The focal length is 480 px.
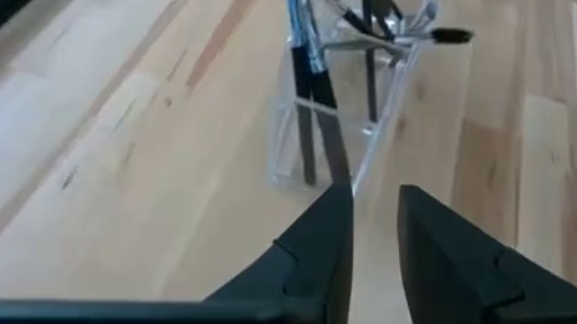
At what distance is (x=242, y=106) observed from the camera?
317 mm

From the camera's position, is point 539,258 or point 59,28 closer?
point 539,258

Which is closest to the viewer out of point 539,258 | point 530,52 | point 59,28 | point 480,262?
point 480,262

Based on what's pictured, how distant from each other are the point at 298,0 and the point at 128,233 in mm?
150

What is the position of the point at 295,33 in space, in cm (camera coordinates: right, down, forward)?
(0.4, -6.6, 24.1)

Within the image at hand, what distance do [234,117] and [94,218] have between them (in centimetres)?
10.0

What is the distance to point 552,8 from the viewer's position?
0.41 meters

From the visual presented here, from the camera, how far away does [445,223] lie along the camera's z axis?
0.274ft

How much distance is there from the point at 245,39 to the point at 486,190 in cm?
20.1

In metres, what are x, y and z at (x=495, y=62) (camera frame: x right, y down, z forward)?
(0.165, -0.079, 0.360)

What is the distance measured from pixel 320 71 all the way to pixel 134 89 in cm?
13.6

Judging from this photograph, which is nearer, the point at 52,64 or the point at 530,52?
the point at 52,64

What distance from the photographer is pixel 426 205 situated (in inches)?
3.61

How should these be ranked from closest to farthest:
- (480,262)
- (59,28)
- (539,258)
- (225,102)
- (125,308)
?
(125,308), (480,262), (539,258), (225,102), (59,28)

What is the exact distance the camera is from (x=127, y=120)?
1.000 ft

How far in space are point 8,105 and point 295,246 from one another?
28.8 cm

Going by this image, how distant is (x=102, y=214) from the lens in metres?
0.27

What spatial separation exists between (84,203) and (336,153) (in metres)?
0.14

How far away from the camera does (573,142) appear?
0.32m

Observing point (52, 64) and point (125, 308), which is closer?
point (125, 308)

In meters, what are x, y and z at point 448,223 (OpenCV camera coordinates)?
(0.029, 0.011, 0.083)

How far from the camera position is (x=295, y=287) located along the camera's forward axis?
63 mm

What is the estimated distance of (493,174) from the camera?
0.986ft
